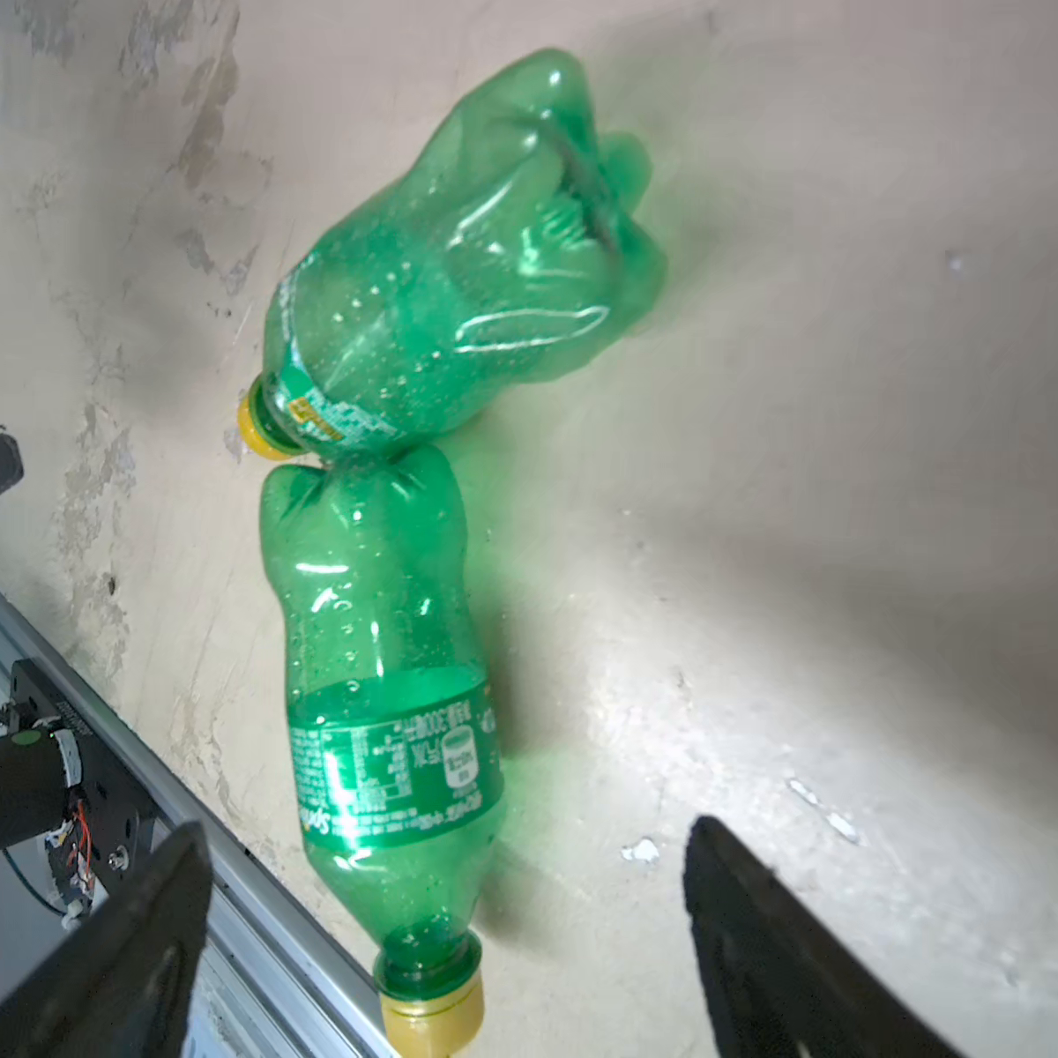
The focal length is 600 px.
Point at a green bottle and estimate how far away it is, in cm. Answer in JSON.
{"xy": [493, 270], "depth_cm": 11.9}
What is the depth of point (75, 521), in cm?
39.0
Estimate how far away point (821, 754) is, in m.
0.141
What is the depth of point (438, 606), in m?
0.163
